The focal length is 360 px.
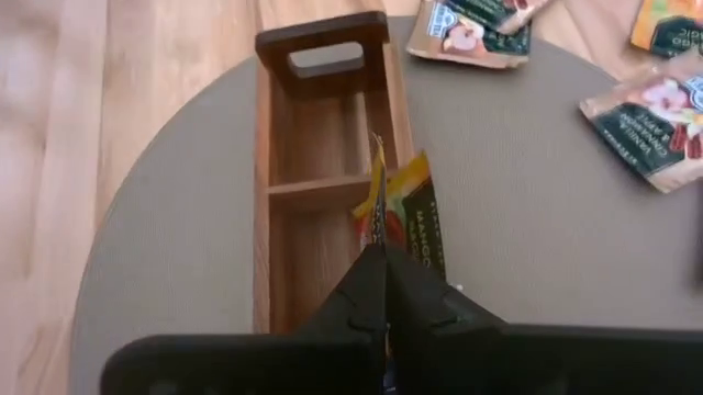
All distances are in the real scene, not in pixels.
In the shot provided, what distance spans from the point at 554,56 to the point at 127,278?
0.303 meters

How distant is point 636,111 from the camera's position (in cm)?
19.8

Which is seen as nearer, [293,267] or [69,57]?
[293,267]

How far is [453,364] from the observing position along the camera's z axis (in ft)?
0.173

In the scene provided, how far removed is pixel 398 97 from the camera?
17.9 centimetres

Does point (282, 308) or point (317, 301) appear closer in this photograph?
point (282, 308)

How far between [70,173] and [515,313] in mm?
309

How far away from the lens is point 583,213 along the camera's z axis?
0.190 meters

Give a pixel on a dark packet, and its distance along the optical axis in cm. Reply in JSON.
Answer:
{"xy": [423, 230], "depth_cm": 13.7}

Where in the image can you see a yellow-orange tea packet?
(381, 203)

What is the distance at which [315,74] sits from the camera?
0.207 metres

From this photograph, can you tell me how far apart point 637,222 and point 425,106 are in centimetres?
13.1

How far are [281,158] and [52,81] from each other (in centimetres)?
24.1

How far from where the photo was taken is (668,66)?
206mm

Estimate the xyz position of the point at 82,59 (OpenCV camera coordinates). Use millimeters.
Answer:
(-223, -117, 296)

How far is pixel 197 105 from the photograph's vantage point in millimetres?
258

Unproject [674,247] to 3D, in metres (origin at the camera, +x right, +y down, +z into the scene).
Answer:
(0.165, 0.024, 0.177)

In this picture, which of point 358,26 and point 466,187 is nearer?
point 358,26

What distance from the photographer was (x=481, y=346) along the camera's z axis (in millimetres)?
45
